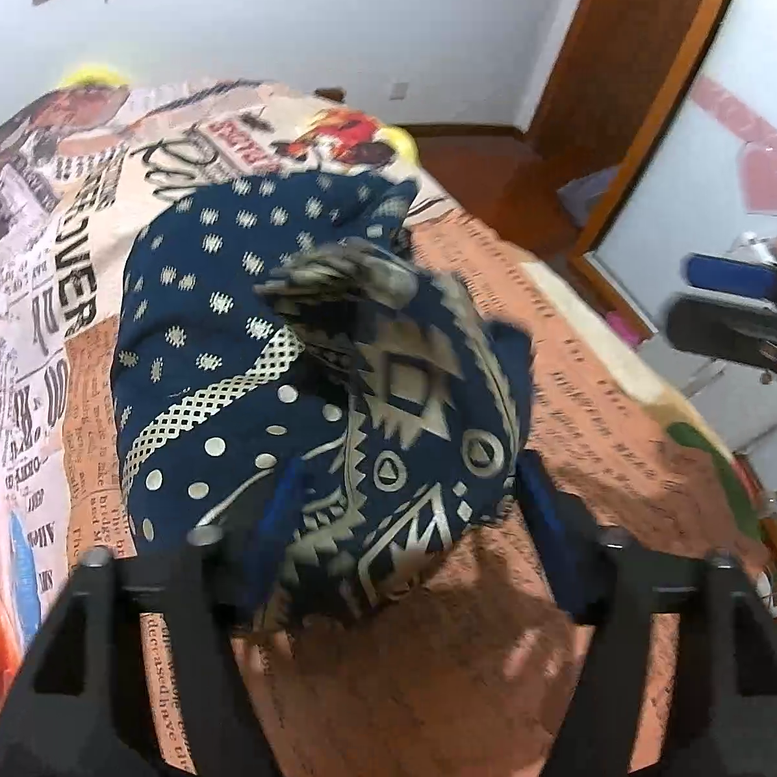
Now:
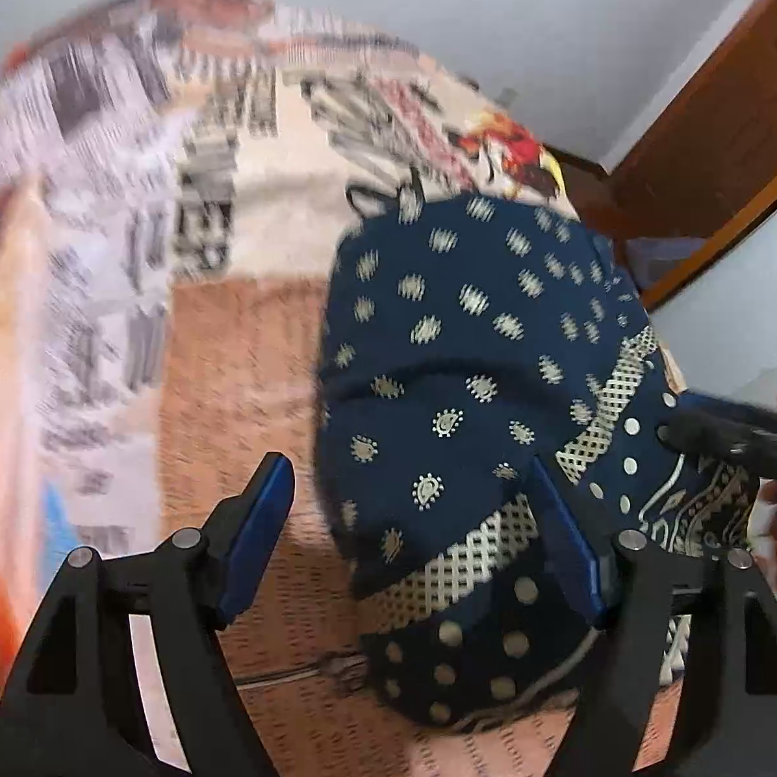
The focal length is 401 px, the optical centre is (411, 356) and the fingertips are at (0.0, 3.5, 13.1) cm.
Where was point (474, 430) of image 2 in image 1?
[171, 369]
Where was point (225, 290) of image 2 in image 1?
[96, 332]
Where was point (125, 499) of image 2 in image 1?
[50, 503]
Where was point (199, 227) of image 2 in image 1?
[74, 293]
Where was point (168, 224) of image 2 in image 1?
[55, 298]
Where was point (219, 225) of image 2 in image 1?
[87, 287]
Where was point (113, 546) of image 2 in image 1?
[46, 540]
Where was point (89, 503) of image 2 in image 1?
[34, 515]
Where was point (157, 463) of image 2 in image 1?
[64, 470]
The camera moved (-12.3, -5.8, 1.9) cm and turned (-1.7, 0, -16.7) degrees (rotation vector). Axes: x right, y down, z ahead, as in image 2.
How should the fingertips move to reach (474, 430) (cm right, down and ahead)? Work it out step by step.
Match in image 1: (171, 369)
Lens distortion: too large to triangulate
Depth by eye ≈ 13.7 cm
Right of the camera = (x - centre x) × depth / focal length = (474 - 411) × 13.7 / 401 = 2.2 cm
Down from the camera = (y - centre y) × depth / focal length = (430 - 356) × 13.7 / 401 = 2.5 cm
From the fingertips = (right, down, depth) - fingertips = (2.2, 2.5, 13.7) - (0.0, 3.5, 13.1) = (2.2, -1.0, 0.6) cm
Would the fingertips close on that exact spot? maybe
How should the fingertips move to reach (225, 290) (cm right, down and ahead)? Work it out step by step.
Match in image 1: (96, 332)
Lens distortion: too large to triangulate
Depth by eye ≈ 23.7 cm
Right of the camera ≈ -12.0 cm
Down from the camera ≈ -4.3 cm
From the fingertips = (right, down, depth) - fingertips = (-12.0, -4.3, 23.7) - (0.0, 3.5, 13.1) = (-12.0, -7.8, 10.6) cm
Would the fingertips close on that exact spot? no
